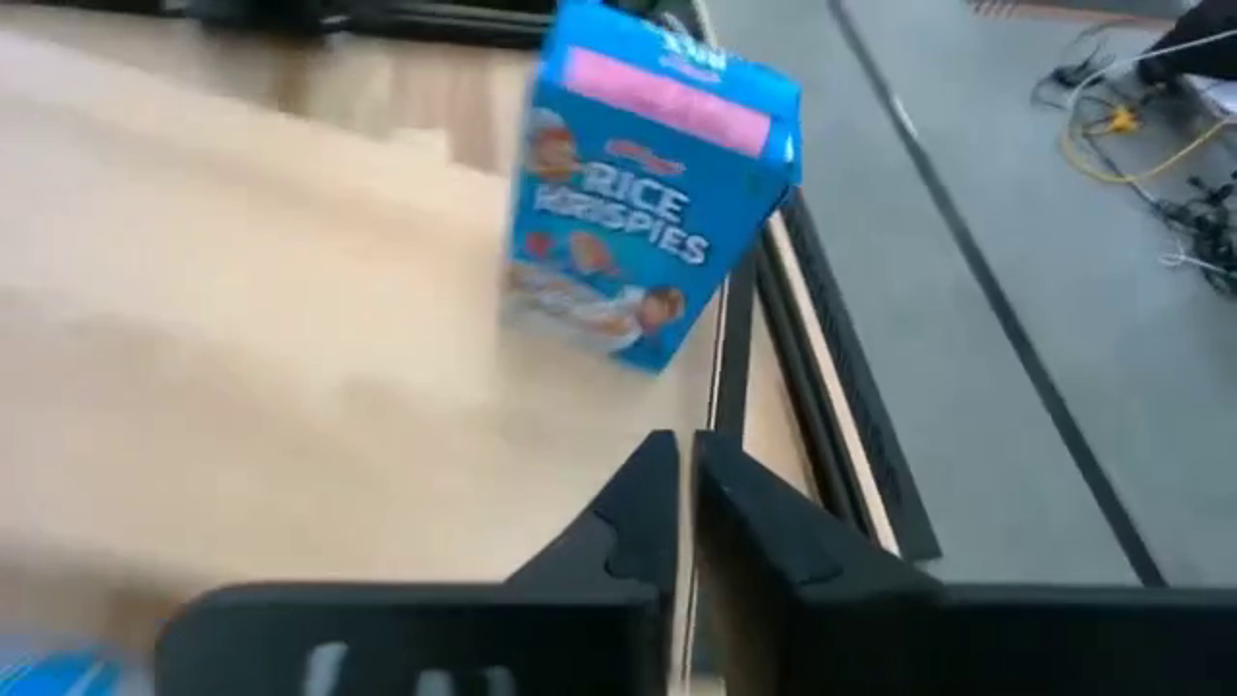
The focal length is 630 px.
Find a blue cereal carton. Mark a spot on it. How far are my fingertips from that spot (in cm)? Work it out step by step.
Where the fingertips would meet: at (682, 457), depth ≈ 10.9 cm
Blue cereal carton: at (660, 161), depth ≈ 16.7 cm
Forward = object depth - fingertip depth = 16.7 - 10.9 = 5.8 cm
Right of the fingertips ≈ 0.0 cm
Down from the fingertips ≈ -6.9 cm
Straight-line distance = √(forward² + right² + down²) = √(5.8² + 0.0² + (-6.9)²) = 9.0 cm
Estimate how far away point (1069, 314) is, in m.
1.950
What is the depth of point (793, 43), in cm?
243.6
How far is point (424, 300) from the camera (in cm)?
25.8
